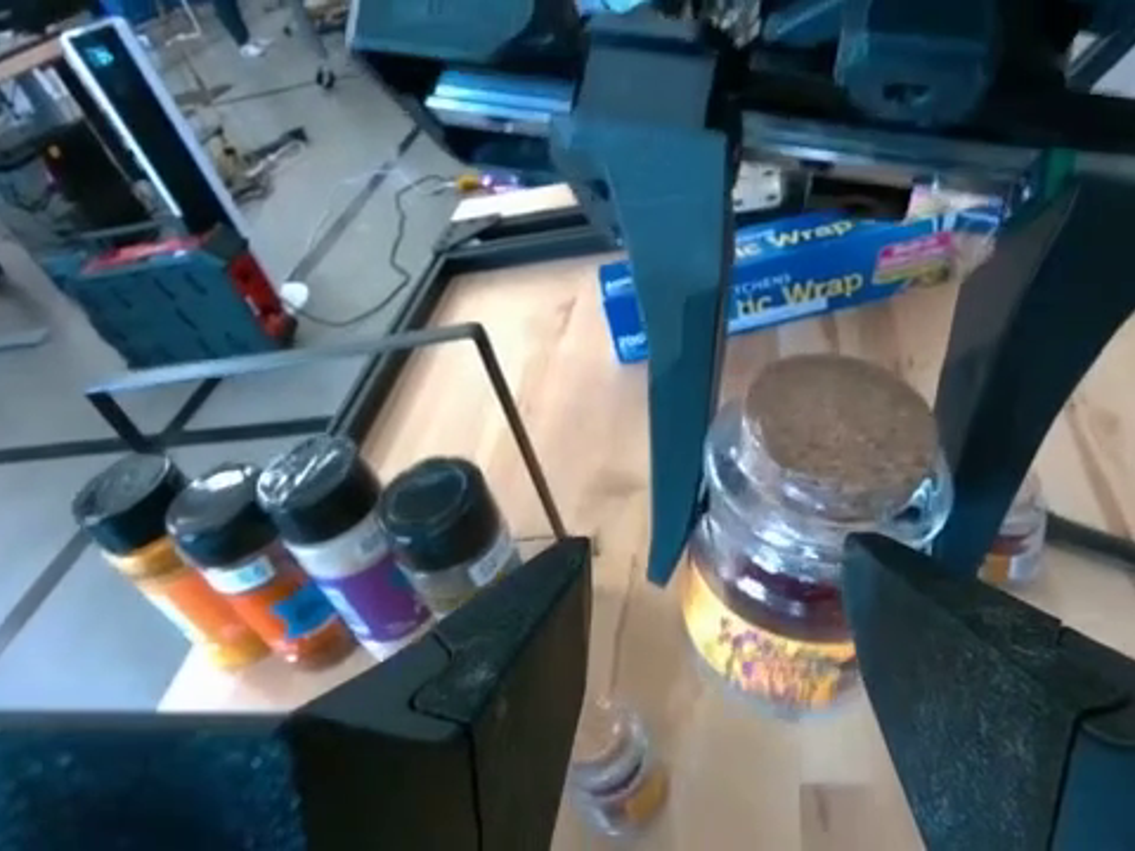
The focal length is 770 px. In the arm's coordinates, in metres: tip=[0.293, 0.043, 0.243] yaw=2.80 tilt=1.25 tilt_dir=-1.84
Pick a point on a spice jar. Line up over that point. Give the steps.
Spice jar: pixel (225, 533)
Spot straight below the gripper: (747, 658)
Gap right in the image ≈ -0.214 m
Gap up in the image ≈ 0.144 m
Image right, in the arm's axes = (cos(yaw), sin(yaw)) = (cos(2.80), sin(2.80)) = (-0.942, 0.335)
Image up, in the arm's axes = (-sin(yaw), cos(yaw)) = (-0.335, -0.942)
Move = gap right · image right + gap up · image up = -0.214 · (-0.942, 0.335) + 0.144 · (-0.335, -0.942) = (0.153, -0.207) m
New position = tip + move = (0.293, 0.043) + (0.153, -0.207) = (0.446, -0.164) m
Distance to move = √(0.153² + (-0.207)²) = 0.257 m
Already lined up (within 0.02 m)? 0.257 ≥ 0.02, so no
